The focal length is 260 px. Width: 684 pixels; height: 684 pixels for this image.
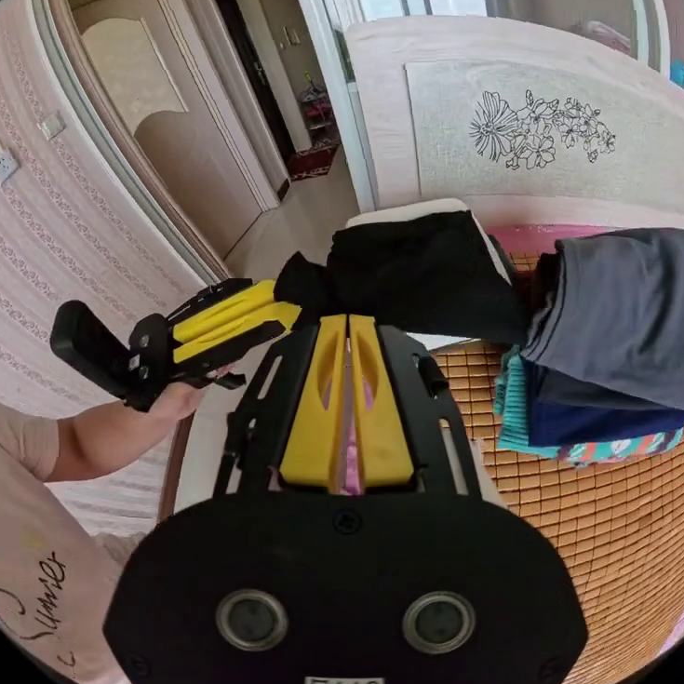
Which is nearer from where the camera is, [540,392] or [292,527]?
[292,527]

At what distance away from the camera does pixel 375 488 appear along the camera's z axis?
6.0cm

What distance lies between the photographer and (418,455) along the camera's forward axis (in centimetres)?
6.4

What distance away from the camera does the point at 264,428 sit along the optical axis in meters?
0.071

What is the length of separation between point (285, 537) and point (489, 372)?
427mm

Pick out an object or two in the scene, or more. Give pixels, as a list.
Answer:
- bamboo mat (608,513)
- folded black short sleeve (422,271)
- headboard (552,131)

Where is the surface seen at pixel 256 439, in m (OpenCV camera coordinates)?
(-0.024, 0.028, 0.068)

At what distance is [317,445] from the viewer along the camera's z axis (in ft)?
0.224

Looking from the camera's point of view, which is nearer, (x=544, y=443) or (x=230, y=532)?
(x=230, y=532)

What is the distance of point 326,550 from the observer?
0.043 m

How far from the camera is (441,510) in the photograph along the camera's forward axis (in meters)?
0.048

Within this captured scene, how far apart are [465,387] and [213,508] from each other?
0.412 metres

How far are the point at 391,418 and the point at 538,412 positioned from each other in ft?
0.881

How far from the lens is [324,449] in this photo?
2.66 inches

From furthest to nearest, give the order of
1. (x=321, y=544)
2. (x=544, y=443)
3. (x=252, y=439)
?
(x=544, y=443) > (x=252, y=439) > (x=321, y=544)

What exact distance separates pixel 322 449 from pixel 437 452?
31 mm

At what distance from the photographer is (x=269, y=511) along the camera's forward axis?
49 millimetres

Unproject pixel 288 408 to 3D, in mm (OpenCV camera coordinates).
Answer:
(-16, 20, 77)
